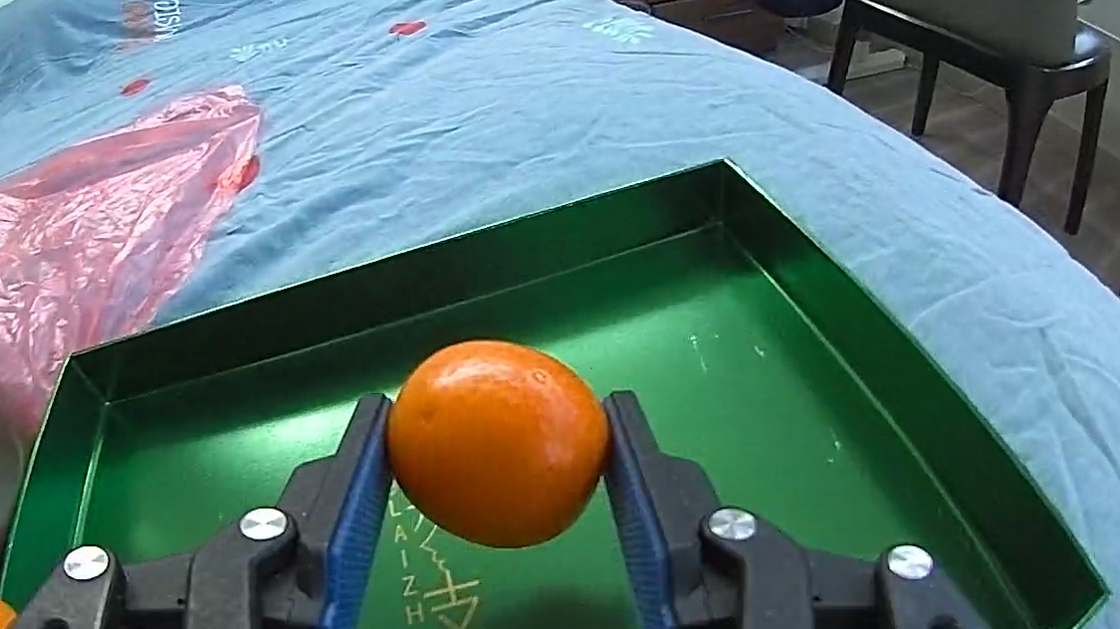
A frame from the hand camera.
Estimate the distance from the camera to the blue bedsheet at (439, 91). I need it in centimeters. No need to be exact. Spell it out. forty-four centimetres
need width of the smoother orange at (494, 432)
I need it in centimeters. No need to be exact. Spell it out. four centimetres
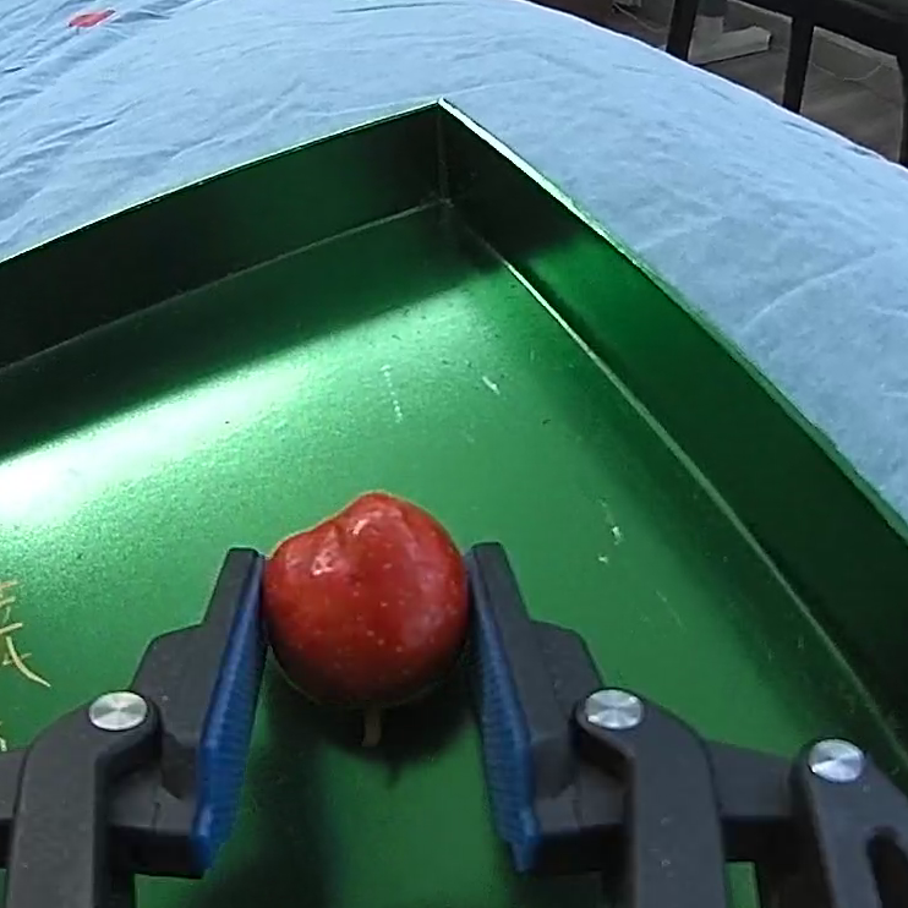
Estimate the distance from the camera to the small red wax apple at (367, 592). I need it in centimeters. No need to be exact. Spell it out. ten centimetres
need width of the small red wax apple at (367, 592)
I need it in centimeters. No need to be exact. Spell it out. three centimetres
